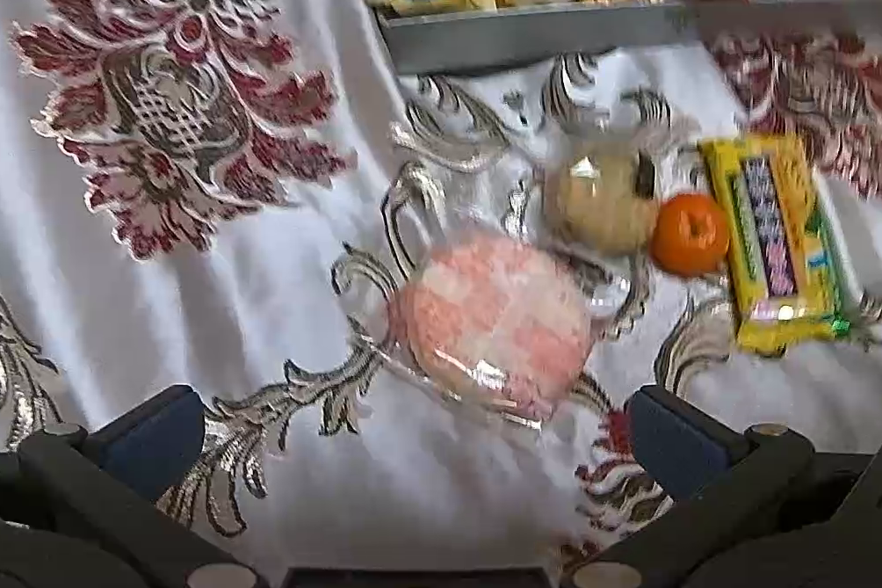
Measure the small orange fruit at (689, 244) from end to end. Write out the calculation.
True size ≈ 3.7 cm
Edges: (689, 192), (689, 279)
Size in the image = 279 - 192 = 87 px
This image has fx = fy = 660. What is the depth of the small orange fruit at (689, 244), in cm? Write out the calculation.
Distance from the camera = focal length × true size / size in the image = 660 × 3.7 / 87 = 28.1 cm
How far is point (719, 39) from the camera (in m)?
0.34
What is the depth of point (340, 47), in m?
0.32
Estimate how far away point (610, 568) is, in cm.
6.1
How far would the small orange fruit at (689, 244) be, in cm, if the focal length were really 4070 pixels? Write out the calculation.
Distance from the camera = focal length × true size / size in the image = 4070 × 3.7 / 87 = 173.1 cm
